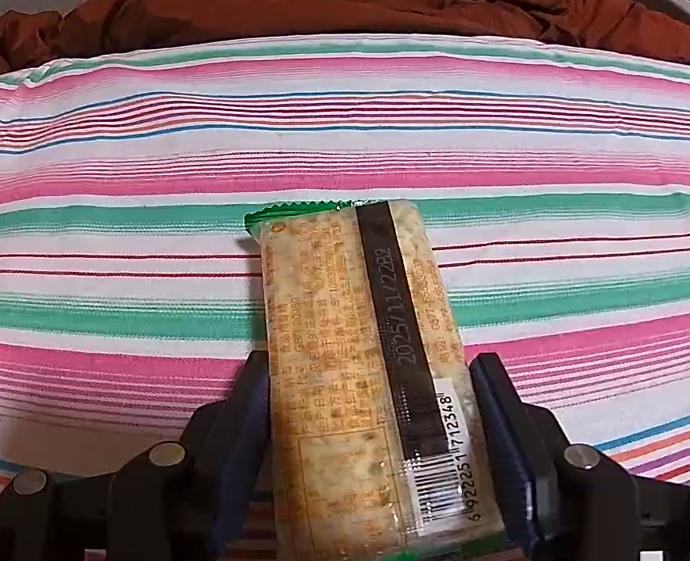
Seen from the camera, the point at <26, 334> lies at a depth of 133 mm.
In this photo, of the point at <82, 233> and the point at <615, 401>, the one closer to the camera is the point at <615, 401>.
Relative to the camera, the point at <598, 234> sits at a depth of 166 mm.
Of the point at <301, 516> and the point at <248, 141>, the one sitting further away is the point at <248, 141>.
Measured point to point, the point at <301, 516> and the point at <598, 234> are 145 mm apart.
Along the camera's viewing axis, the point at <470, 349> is 136 mm out.
